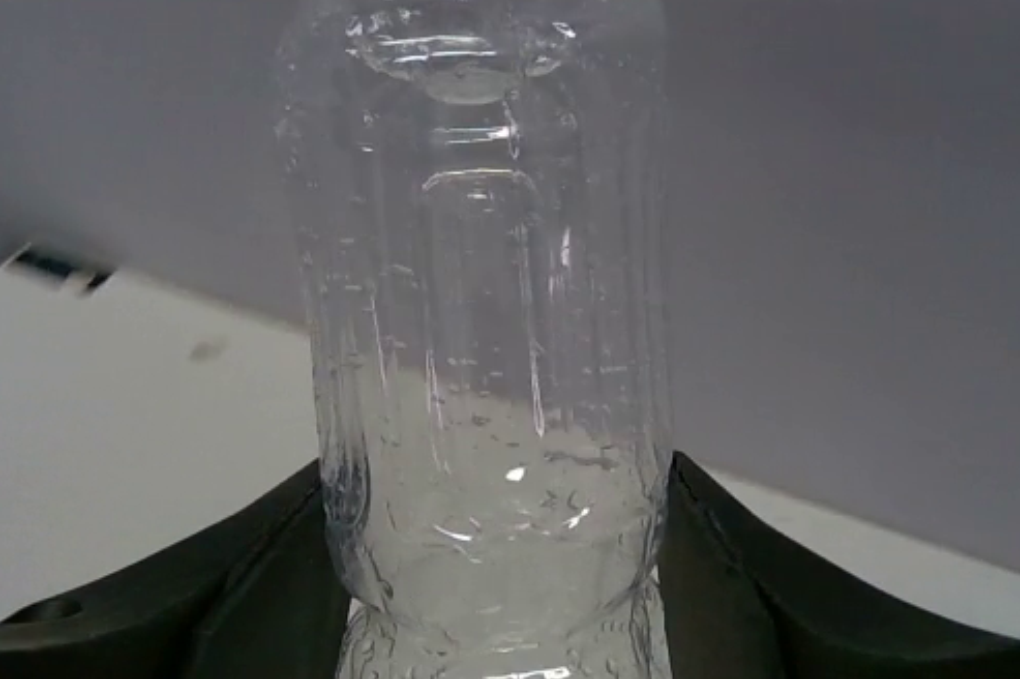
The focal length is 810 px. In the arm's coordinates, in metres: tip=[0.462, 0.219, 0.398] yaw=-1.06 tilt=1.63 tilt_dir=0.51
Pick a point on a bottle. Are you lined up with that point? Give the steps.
Bottle: at (472, 636)
Going straight down, the gripper lands at: (516, 579)
Error right in the image ≈ -0.010 m
Error up in the image ≈ -0.009 m
Image right, in the arm's axes = (cos(yaw), sin(yaw)) = (cos(-1.06), sin(-1.06)) = (0.489, -0.872)
Image up, in the arm's axes = (-sin(yaw), cos(yaw)) = (0.872, 0.489)
Move = error right × image right + error up × image up = -0.010 × (0.489, -0.872) + (-0.009) × (0.872, 0.489) = (-0.013, 0.004) m
New position = tip + move = (0.462, 0.219) + (-0.013, 0.004) = (0.449, 0.223) m
Length of the move = √((-0.013)² + 0.004²) = 0.014 m
Lined up (within 0.02 m)? 0.014 < 0.02, so yes
